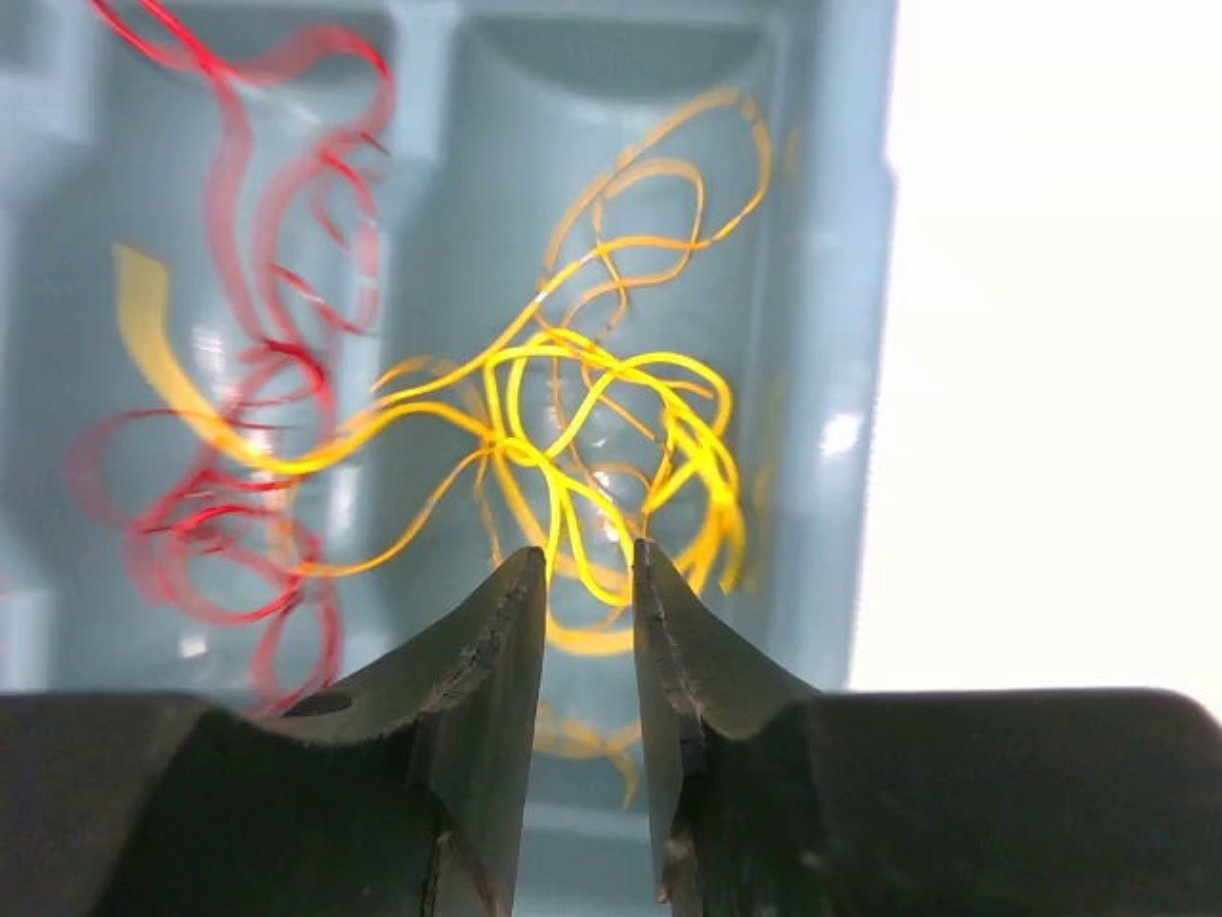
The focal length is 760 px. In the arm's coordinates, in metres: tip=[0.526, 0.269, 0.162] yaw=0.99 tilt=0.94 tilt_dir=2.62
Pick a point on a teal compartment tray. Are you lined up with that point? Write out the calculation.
Teal compartment tray: pixel (524, 96)
Where the gripper would land if lowered straight down: (631, 537)
Gap right in the image ≈ -0.035 m
Gap up in the image ≈ 0.160 m
Image right, in the arm's axes = (cos(yaw), sin(yaw)) = (cos(0.99), sin(0.99)) = (0.549, 0.836)
Image up, in the arm's axes = (-sin(yaw), cos(yaw)) = (-0.836, 0.549)
Move = gap right × image right + gap up × image up = -0.035 × (0.549, 0.836) + 0.160 × (-0.836, 0.549) = (-0.153, 0.059) m
New position = tip + move = (0.526, 0.269) + (-0.153, 0.059) = (0.373, 0.328) m
Distance to move = √((-0.153)² + 0.059²) = 0.164 m
Lined up (within 0.02 m)? 0.164 ≥ 0.02, so no
